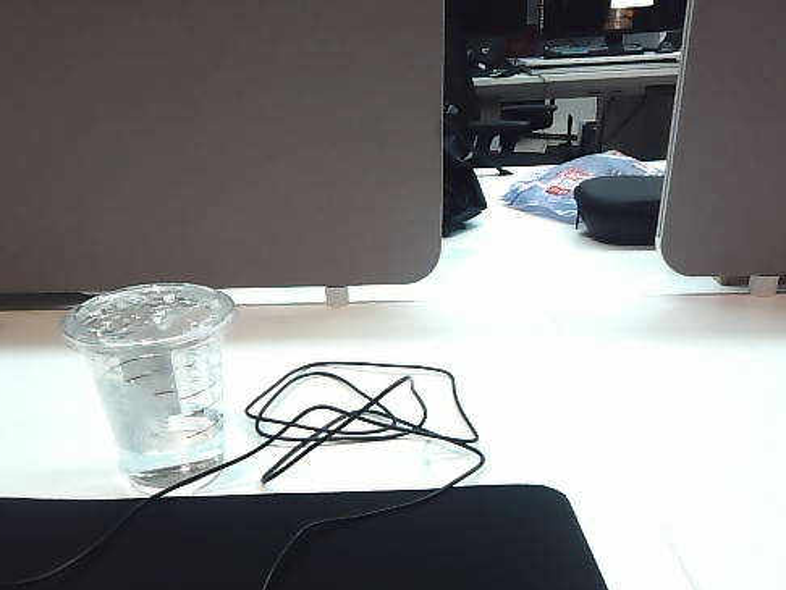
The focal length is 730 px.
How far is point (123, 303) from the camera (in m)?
0.422
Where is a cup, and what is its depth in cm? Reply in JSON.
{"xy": [147, 340], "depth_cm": 37.7}
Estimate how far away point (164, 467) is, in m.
0.424
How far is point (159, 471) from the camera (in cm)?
42.5
